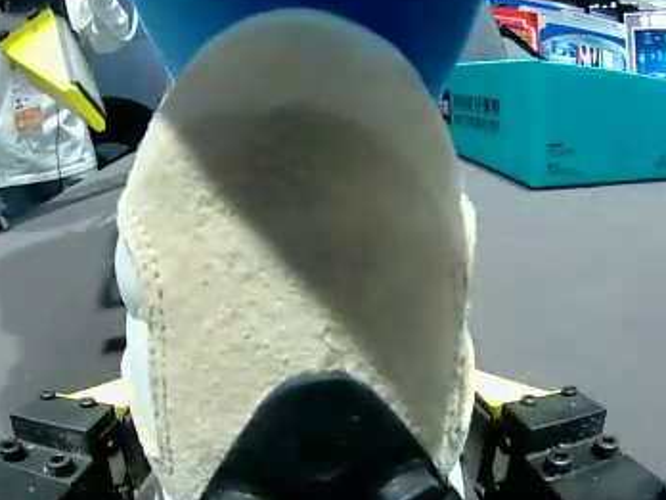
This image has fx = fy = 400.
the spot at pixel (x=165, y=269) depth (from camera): 6 cm.
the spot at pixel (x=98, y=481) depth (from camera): 6 cm.
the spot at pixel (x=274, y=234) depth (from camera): 6 cm.
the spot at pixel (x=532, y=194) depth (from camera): 39 cm.
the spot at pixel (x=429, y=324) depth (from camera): 7 cm.
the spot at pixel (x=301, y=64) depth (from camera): 6 cm.
